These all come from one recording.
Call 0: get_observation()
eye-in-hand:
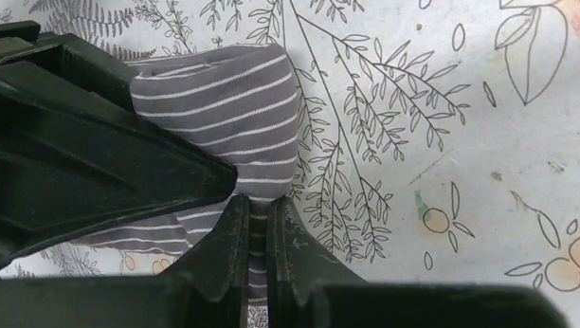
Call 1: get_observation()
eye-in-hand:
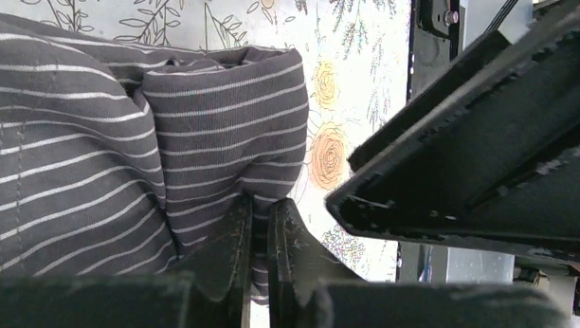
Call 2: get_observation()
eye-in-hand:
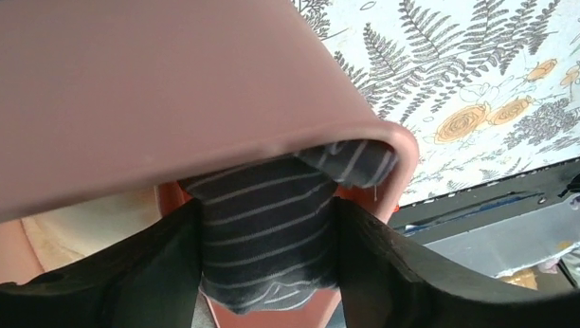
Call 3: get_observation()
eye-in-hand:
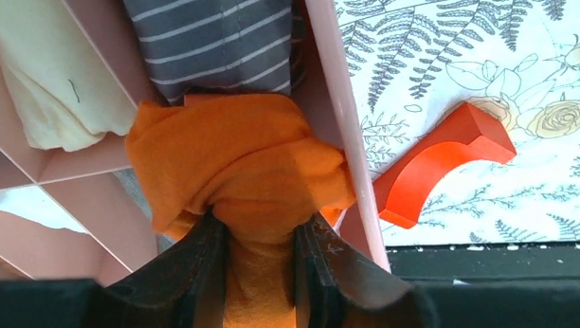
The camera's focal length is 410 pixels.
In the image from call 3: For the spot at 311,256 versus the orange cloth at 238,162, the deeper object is the orange cloth at 238,162.
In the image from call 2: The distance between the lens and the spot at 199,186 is 10.9 centimetres.
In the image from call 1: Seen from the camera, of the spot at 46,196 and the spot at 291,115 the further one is the spot at 291,115.
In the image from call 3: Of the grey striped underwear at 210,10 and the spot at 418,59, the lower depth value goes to the grey striped underwear at 210,10.
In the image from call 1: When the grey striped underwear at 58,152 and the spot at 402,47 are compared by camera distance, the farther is the spot at 402,47.
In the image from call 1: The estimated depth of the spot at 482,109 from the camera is 9.4 centimetres.
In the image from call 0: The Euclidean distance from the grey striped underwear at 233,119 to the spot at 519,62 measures 8.5 centimetres.
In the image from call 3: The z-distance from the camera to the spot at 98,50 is 10.6 centimetres.
